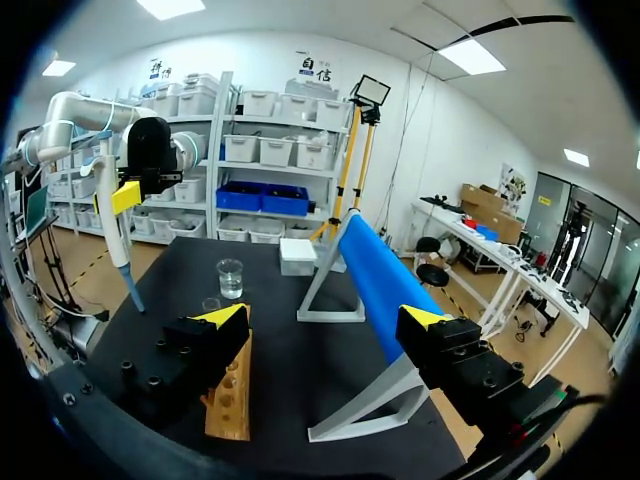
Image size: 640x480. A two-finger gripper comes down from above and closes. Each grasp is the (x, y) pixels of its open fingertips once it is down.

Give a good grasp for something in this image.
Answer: [[214, 276], [247, 274]]

